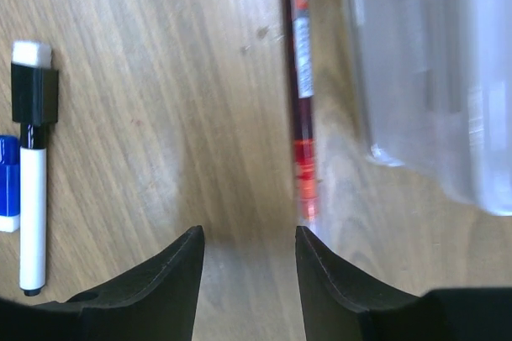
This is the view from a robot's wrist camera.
If this picture were projected onto a screen, which side would the blue cap near (4, 161) be on for the audience in front: right or left? Format: JSON
Answer: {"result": "left"}
On which side should I place a label so it sits over the white pen near (34, 81), left or right? Format: JSON
Answer: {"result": "left"}
